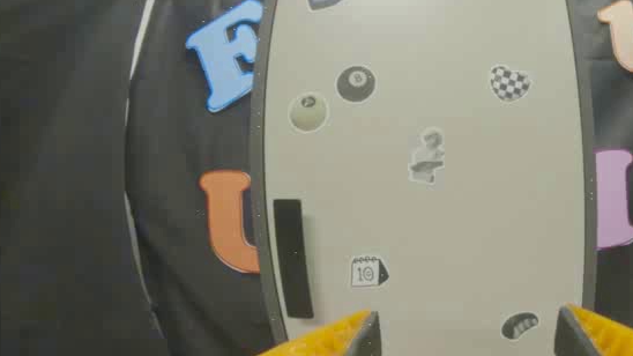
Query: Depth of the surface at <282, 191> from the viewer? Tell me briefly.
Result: Approximately 40.3 cm.
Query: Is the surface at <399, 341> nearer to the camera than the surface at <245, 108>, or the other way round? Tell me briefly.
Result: The surface at <399, 341> is nearer.
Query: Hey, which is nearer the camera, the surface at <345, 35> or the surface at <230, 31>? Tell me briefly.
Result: That would be the surface at <345, 35>.
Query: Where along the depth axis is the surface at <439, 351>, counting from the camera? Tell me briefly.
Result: It's roughly 35.9 cm from the lens.
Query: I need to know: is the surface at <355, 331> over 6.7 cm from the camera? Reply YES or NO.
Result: YES
